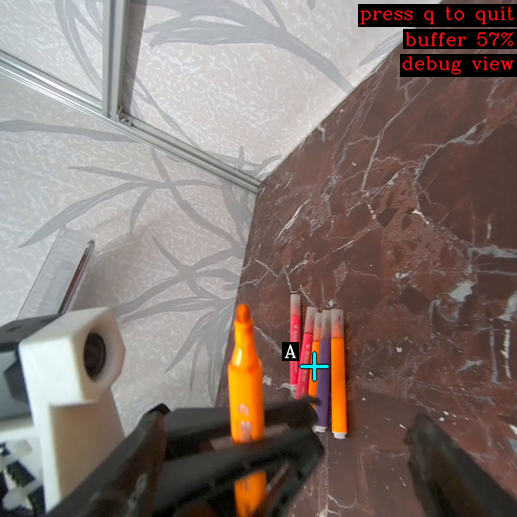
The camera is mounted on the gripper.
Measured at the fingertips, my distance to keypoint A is 11.3 in.
